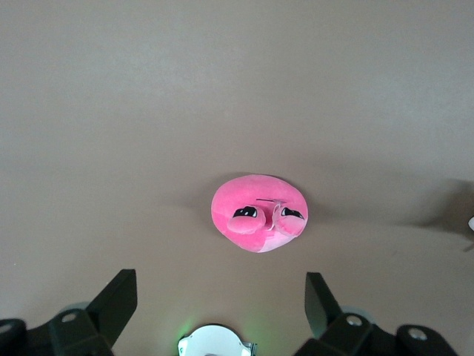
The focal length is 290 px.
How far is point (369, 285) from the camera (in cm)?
66.3
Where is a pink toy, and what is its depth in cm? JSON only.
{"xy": [259, 211], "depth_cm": 46.4}
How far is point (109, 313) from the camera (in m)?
0.120
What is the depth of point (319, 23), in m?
0.544
